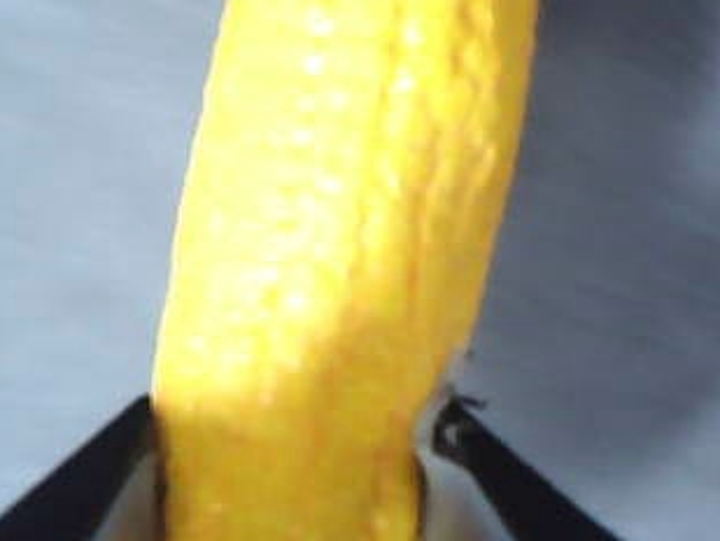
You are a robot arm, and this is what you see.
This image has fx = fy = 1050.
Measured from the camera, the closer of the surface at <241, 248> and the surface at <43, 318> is the surface at <241, 248>.
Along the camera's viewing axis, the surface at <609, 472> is 20.1 centimetres out.
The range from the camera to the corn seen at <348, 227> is 10.8 centimetres.
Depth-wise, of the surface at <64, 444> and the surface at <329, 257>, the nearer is the surface at <329, 257>.
